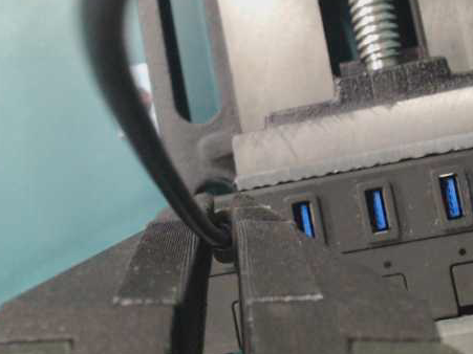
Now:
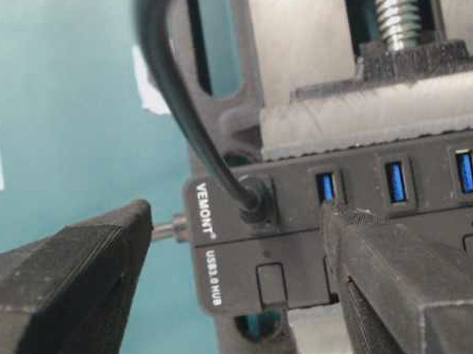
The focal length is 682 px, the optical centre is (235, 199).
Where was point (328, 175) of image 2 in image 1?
[306, 204]
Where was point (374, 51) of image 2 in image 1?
[355, 71]
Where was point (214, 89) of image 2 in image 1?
[192, 114]
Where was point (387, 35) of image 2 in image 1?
[365, 54]
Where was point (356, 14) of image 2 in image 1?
[336, 32]
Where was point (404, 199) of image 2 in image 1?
[386, 227]
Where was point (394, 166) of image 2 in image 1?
[375, 192]
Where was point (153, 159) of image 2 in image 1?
[132, 189]
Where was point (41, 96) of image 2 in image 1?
[15, 127]
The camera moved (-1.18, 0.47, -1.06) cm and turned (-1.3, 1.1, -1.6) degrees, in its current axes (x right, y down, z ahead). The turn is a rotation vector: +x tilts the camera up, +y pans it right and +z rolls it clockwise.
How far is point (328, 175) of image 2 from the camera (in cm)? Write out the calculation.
Match in image 1: (306, 204)
Lens distortion: small
With the camera's turn undone = (306, 204) rotated by (1.3, -1.1, 1.6) degrees = (293, 190)
Parallax in x = 293 - 328 = -35 px
Pixels from centre = 293 - 235 = 58 px
Depth = (focal length × move right - pixels from centre × move ahead) / parallax = (682 × (-1.18) - 58 × (-1.06)) / (-35) = (-804.76 - (-61.48)) / (-35) = -743.28 / (-35) = 21.2 cm
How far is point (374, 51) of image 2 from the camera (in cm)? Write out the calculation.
Match in image 1: (355, 71)
Lens distortion: small
With the camera's turn undone = (355, 71) rotated by (1.3, -1.1, 1.6) degrees = (346, 59)
Parallax in x = 346 - 374 = -28 px
Pixels from centre = 346 - 235 = 111 px
Depth = (focal length × move right - pixels from centre × move ahead) / parallax = (682 × (-1.18) - 111 × (-1.06)) / (-28) = (-804.76 - (-117.66)) / (-28) = -687.1 / (-28) = 24.5 cm
